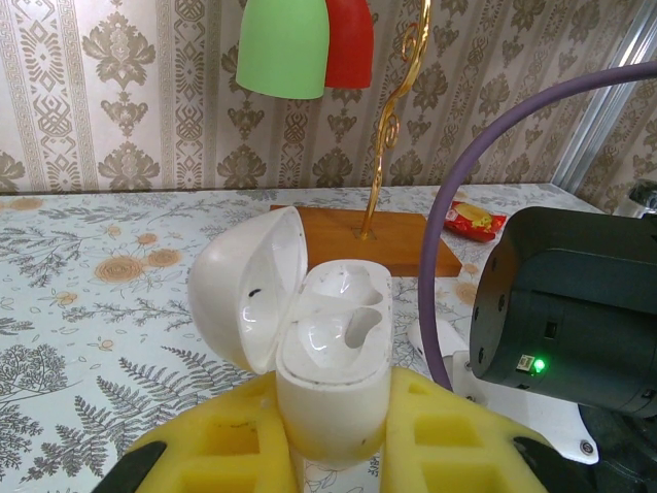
**Question:** Now find how far the white charging case @ (334,370) is from the surface at (596,388).
[A] 0.120 m
[B] 0.060 m
**Answer:** A

**Question:** I'm trying to tell which is farther from the camera, the surface at (416,226) or the white charging case @ (334,370).
[A] the surface at (416,226)
[B] the white charging case @ (334,370)
**Answer:** A

**Question:** Please give distance of the surface at (356,227) from the surface at (416,226).
[A] 0.187 m
[B] 0.400 m
[C] 0.041 m
[D] 0.087 m
**Answer:** D

**Question:** I'd like the distance from the camera to the surface at (195,239).
[A] 0.440 m
[B] 0.807 m
**Answer:** A

**Question:** What's the depth to the surface at (356,227)?
[A] 0.786 m
[B] 0.310 m
[C] 0.493 m
[D] 1.251 m
**Answer:** C

